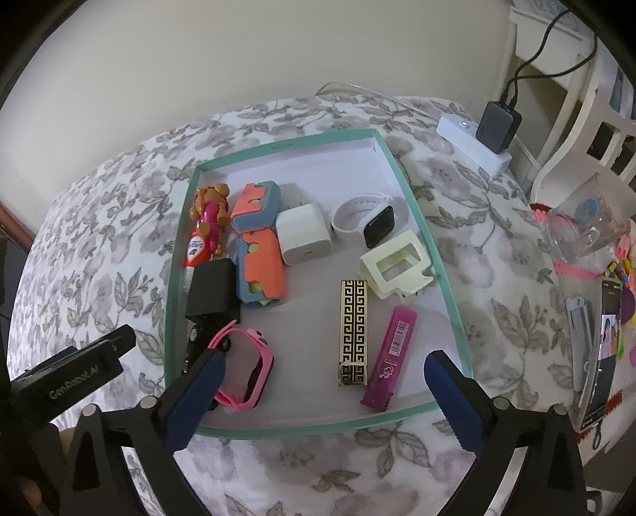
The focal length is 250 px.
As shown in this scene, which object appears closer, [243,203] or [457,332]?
[457,332]

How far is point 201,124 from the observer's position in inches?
14.39

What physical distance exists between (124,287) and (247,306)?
18.5 cm

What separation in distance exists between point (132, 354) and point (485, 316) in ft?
1.160

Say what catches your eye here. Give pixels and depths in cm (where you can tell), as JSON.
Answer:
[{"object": "phone", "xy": [602, 349]}, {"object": "black adapter", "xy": [498, 125], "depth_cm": 19.7}, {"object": "white smartwatch", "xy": [373, 220], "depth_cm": 19.0}, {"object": "cream clip", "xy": [397, 263], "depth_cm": 18.3}, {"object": "white power strip", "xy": [461, 131], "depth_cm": 25.4}, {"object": "magenta bar", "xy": [392, 357], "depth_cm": 16.7}]

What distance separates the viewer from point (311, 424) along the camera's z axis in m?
0.162

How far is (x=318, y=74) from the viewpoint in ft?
1.119

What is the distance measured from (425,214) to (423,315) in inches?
4.31

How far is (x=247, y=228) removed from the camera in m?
0.204

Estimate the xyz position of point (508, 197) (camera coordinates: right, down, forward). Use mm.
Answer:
(243, -108, 237)

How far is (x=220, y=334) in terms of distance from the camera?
0.161 m

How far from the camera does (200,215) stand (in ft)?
0.716

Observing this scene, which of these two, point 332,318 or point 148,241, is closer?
point 332,318

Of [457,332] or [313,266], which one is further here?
[313,266]

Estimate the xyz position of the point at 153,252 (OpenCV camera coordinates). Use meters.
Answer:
(-0.207, -0.034, 0.247)

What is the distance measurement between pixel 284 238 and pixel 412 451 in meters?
0.202

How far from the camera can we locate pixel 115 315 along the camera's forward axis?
216 mm

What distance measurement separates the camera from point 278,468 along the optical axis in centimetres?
14.9
